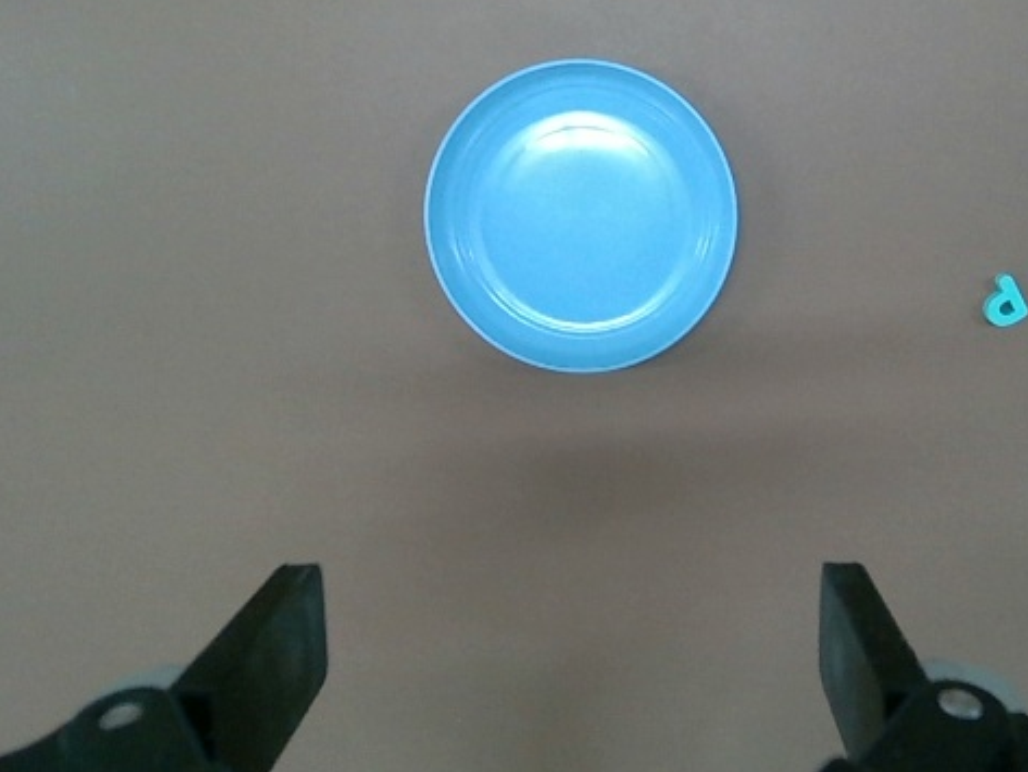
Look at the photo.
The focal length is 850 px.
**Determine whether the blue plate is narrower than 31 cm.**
yes

